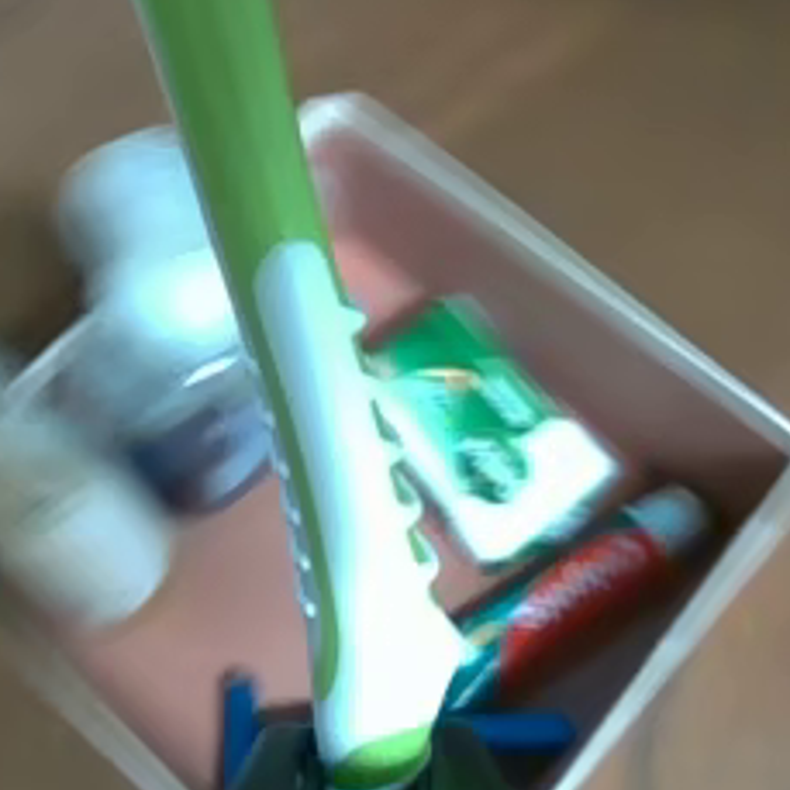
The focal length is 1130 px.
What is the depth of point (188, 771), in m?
0.375
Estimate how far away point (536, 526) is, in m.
0.378
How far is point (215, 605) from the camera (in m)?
0.397
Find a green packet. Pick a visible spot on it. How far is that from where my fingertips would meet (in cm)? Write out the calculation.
Where the fingertips would meet: at (332, 782), depth: about 9.5 cm
Green packet: at (508, 463), depth: about 38.2 cm
Ahead = object depth - fingertip depth = 38.2 - 9.5 = 28.7 cm
Right of the fingertips: about 5.7 cm
Down from the fingertips: about -0.7 cm
Straight-line distance = sqrt(ahead^2 + right^2 + down^2) = sqrt(28.7^2 + 5.7^2 + (-0.7)^2) = 29.3 cm
